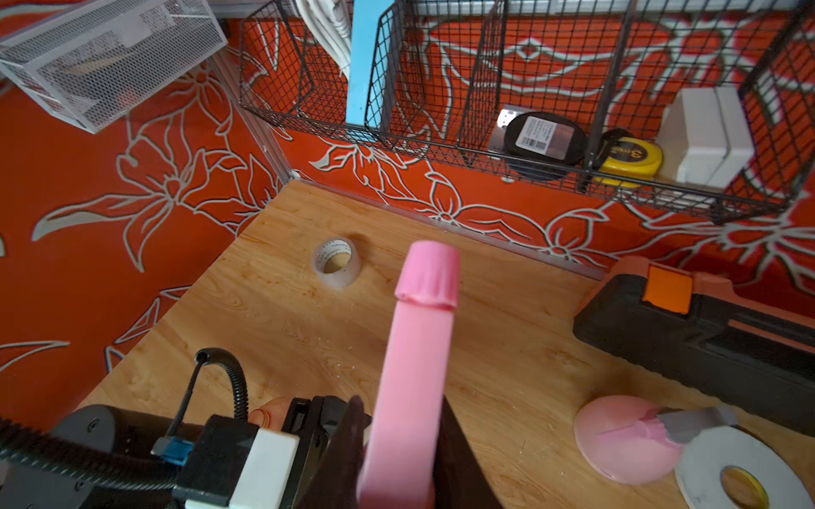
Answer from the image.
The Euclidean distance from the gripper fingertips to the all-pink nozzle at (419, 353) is 0.036m.
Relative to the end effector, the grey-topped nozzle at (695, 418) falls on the right.
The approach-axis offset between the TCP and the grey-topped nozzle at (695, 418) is 0.089m.
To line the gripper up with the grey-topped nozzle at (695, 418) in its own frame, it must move 0.131m down.
